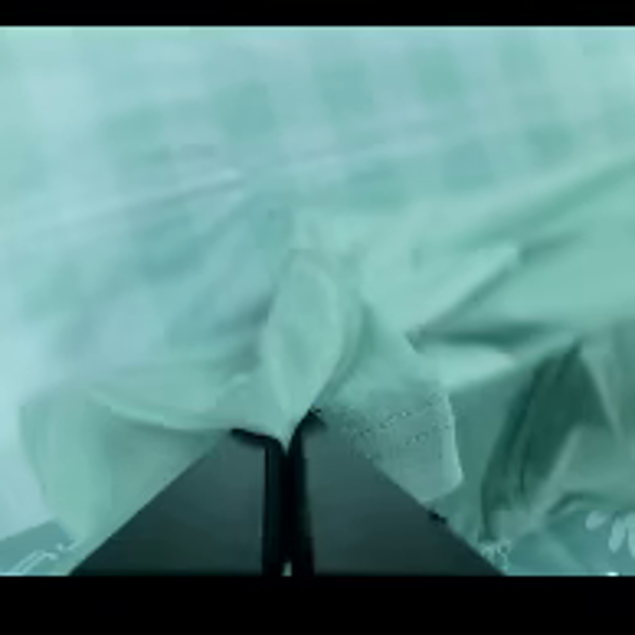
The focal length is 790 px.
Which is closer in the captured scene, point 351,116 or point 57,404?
point 57,404

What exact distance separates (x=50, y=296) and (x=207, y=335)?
0.323 feet

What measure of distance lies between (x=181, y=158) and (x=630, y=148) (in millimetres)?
357

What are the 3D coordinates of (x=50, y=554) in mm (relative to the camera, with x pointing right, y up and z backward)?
(-155, -138, -452)

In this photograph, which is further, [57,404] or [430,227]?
[430,227]

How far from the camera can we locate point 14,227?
0.466 metres

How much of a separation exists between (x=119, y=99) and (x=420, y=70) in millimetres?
222

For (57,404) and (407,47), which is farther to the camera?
(407,47)

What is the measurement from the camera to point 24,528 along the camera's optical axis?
0.451m

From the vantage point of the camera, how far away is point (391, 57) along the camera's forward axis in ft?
1.880

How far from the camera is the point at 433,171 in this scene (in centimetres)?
57.2

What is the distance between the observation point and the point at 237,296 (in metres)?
0.508

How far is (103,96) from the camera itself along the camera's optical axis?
0.496 m

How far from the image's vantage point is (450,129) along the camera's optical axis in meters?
0.581

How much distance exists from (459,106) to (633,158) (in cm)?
15.1

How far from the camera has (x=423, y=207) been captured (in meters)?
0.565

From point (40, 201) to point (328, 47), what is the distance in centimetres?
23.0

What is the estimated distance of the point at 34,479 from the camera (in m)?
0.454

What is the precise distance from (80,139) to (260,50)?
140 mm

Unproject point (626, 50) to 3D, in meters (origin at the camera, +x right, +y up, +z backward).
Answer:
(0.253, 0.218, -0.649)

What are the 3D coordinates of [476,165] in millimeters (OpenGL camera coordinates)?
(117, 113, -585)
